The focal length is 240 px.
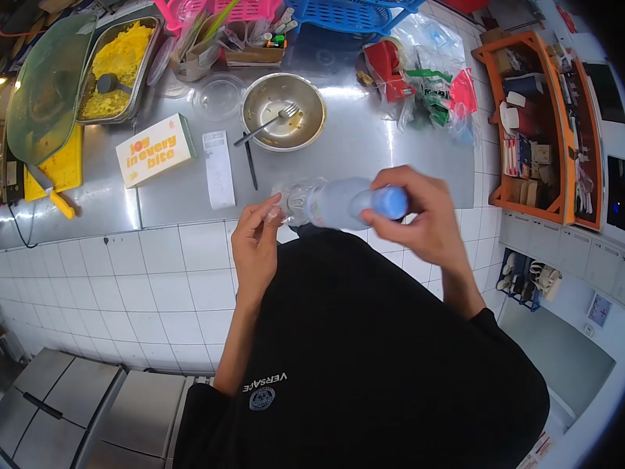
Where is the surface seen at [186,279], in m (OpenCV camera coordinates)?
(-0.820, 0.296, 1.389)

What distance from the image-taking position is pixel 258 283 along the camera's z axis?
0.322 meters

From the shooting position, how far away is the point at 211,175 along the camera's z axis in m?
0.497

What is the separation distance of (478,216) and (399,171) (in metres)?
2.114

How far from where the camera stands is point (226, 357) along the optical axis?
1.095ft

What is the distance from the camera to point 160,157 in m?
0.420

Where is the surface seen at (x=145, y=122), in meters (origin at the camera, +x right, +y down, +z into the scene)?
(-0.422, -0.298, 0.458)

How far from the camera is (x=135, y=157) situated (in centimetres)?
40.6

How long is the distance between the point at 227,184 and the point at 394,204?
405 mm

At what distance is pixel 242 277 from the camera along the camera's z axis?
324 millimetres

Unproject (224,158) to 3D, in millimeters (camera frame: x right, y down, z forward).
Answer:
(-196, -173, 499)

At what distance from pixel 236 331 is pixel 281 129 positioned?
43.5cm

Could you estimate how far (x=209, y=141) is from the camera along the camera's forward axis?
0.477m

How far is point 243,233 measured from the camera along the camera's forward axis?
31.9 cm

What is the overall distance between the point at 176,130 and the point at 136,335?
176.3 cm

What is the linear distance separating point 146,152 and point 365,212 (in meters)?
0.474

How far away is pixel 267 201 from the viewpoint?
34.3 cm
